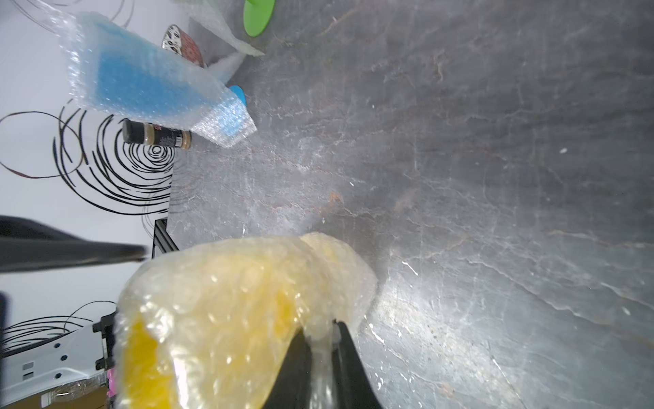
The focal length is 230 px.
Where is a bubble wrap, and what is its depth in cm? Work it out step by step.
Pixel: (130, 80)
Endpoints: (128, 117), (164, 49)
Span in the image = √((164 − 128)² + (117 − 49)²) = 77 px
Real span ≈ 8.4 cm
Depth = focal length × real span ÷ span in the image = 230 × 8.4 ÷ 77 = 25.1 cm
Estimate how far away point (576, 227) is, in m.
0.136
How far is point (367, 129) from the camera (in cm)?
22.2
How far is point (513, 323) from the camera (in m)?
0.155
